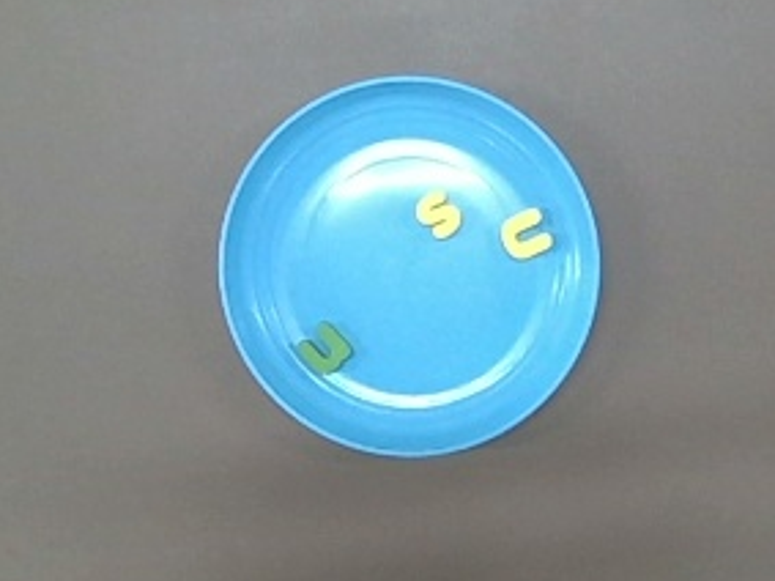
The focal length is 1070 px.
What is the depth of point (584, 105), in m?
0.56
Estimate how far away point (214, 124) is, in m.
0.57
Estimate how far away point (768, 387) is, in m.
0.58
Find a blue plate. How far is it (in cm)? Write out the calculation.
Location: (412, 226)
Edges: (220, 267), (598, 267)
Span in the image = 598 - 220 = 378 px
Real span: about 19.7 cm
Distance = focal length * real span / span in the image = 1070 * 19.7 / 378 = 55.8 cm
